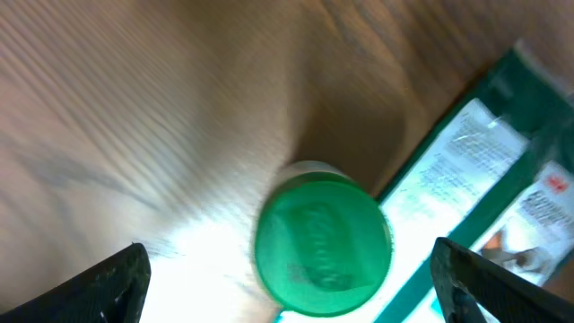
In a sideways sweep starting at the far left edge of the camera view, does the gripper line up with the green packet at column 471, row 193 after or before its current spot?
after
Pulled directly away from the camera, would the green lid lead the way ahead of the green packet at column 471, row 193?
no
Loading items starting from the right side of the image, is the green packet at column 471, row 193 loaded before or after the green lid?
before
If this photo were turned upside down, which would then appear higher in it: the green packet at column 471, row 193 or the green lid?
the green lid
